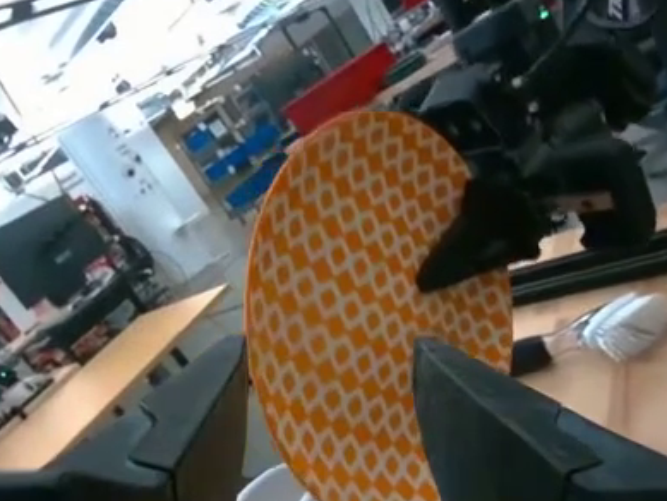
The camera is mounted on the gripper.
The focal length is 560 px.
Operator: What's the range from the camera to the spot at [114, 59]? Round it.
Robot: Roughly 4.94 m
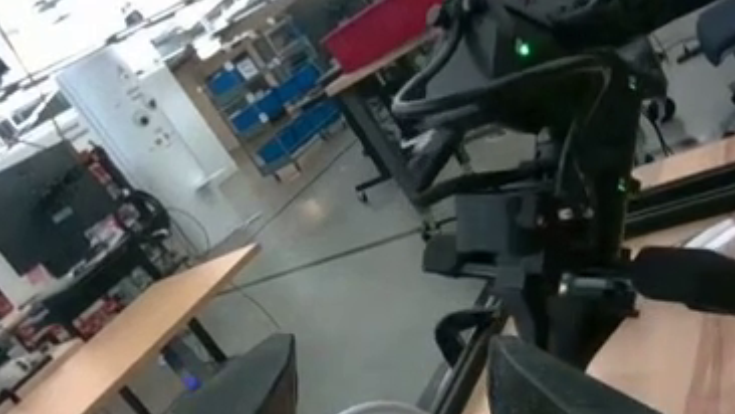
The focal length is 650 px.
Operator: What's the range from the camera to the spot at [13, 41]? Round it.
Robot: Roughly 4.54 m
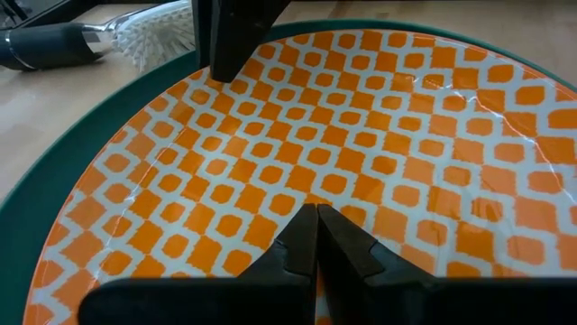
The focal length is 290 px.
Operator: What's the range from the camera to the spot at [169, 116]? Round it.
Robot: Roughly 0.16 m
